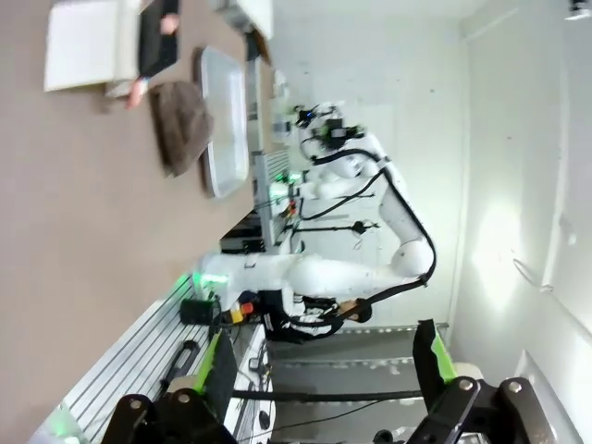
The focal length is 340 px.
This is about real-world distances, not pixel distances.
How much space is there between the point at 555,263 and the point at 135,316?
2.405m

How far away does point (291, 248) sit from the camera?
100.57 inches

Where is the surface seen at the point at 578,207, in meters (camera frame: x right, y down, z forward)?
(1.714, -0.118, 1.525)

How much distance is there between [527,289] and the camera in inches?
84.28

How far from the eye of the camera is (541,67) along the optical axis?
1.711 metres

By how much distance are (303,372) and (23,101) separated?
3.628m

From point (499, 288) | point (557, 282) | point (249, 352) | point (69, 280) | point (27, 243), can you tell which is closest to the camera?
point (27, 243)

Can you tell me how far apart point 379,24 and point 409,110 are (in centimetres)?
103.1

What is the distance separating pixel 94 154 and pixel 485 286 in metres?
3.422

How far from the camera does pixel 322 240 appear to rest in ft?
12.696

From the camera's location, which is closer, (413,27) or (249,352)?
(249,352)

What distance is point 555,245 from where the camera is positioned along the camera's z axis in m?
1.788

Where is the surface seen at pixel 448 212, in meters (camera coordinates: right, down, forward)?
(1.730, -0.168, 3.573)

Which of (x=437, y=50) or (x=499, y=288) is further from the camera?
(x=437, y=50)

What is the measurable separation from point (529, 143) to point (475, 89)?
3.788 feet

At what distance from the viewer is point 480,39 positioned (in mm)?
2569

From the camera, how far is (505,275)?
8.333ft

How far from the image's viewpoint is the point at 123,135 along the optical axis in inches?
17.25

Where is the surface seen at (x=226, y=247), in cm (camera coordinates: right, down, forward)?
(-46.9, 13.6, 221.1)

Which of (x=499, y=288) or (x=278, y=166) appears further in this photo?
(x=499, y=288)

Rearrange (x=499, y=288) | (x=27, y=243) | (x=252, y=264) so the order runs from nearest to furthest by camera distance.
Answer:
(x=27, y=243), (x=252, y=264), (x=499, y=288)

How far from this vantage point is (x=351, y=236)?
380.5 cm

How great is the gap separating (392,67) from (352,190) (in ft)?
6.616
